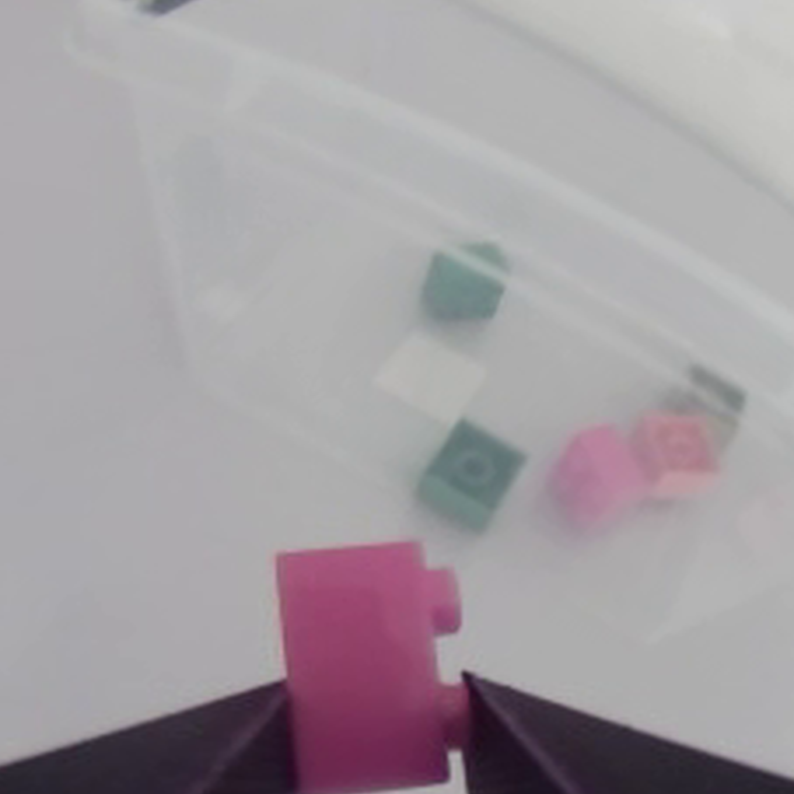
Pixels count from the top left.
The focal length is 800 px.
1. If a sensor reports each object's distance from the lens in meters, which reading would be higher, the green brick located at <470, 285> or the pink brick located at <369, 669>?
The green brick.
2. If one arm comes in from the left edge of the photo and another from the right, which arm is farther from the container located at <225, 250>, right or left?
Right.
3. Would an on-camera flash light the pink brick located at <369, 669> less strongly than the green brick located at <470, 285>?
No.
